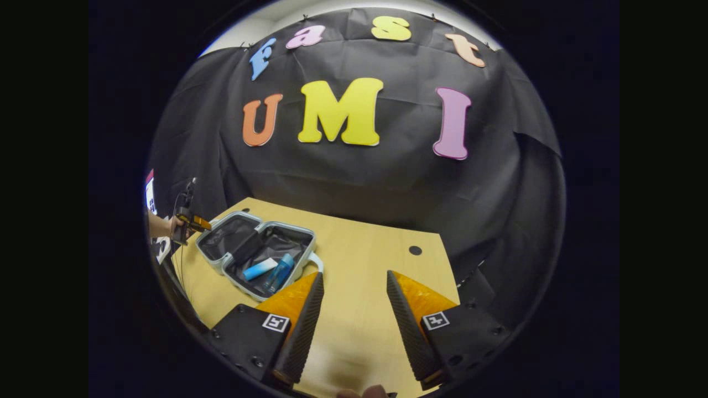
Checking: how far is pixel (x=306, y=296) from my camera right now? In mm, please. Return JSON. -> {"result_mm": 111}
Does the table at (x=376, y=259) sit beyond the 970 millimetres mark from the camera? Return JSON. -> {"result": false}
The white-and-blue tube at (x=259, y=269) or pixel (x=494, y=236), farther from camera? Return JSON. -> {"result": "pixel (x=494, y=236)"}
